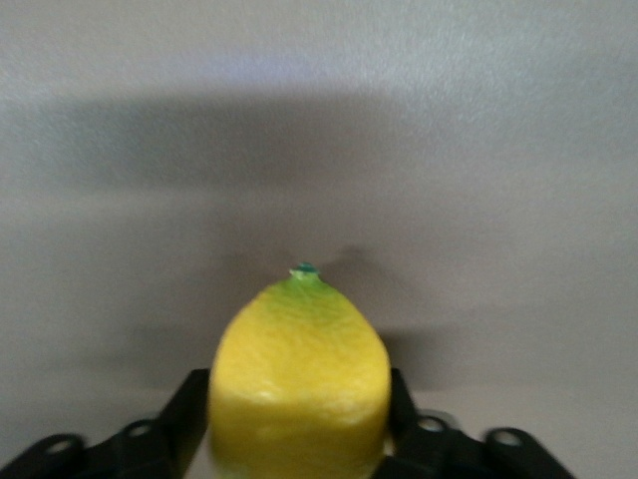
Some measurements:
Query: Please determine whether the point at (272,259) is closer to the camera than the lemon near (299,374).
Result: No.
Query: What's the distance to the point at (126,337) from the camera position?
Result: ~16.8 centimetres.
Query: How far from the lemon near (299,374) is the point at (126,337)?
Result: ~9.7 centimetres.
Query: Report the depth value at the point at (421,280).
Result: ~15.4 centimetres.
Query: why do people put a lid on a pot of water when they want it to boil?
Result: the lid traps heat and steam, so the water boils faster.
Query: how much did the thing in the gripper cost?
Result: i can't tell what it cost from a photo.
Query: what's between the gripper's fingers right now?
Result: there's a yellow lemon with a greenish tip between the fingers.
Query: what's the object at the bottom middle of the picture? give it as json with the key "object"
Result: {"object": "lemon"}
